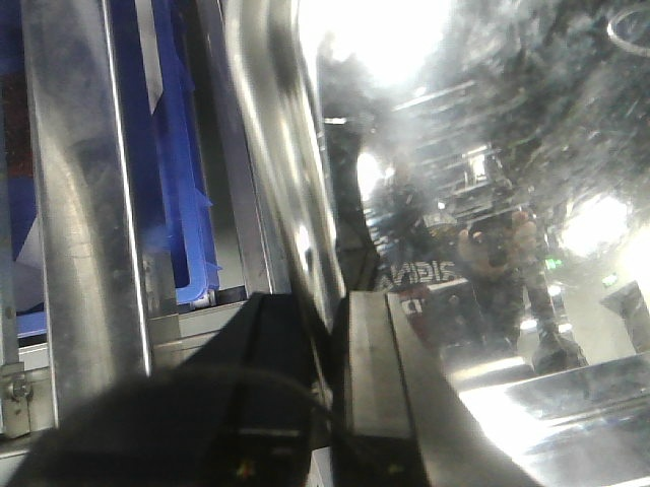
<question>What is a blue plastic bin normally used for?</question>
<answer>Holding and storing items</answer>
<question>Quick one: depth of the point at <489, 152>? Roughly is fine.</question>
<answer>About 181 mm.</answer>
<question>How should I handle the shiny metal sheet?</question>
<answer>Hold it gently by its rim and avoid touching the polished face, since it smudges and scratches easily.</answer>
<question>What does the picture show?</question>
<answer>A close-up of dark gripper fingers against a shiny, reflective metal surface with a rounded edge, with metal rails and a blue plastic bin on the left.</answer>
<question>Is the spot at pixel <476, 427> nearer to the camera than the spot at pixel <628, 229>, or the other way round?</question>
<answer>The spot at pixel <476, 427>.</answer>
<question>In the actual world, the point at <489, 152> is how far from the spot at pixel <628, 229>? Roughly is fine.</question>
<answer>About 67 mm.</answer>
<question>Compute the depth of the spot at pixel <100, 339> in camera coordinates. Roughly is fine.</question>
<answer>About 181 mm.</answer>
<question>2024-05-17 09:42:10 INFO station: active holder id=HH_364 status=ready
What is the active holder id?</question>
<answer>The active holder id is HH_364.</answer>
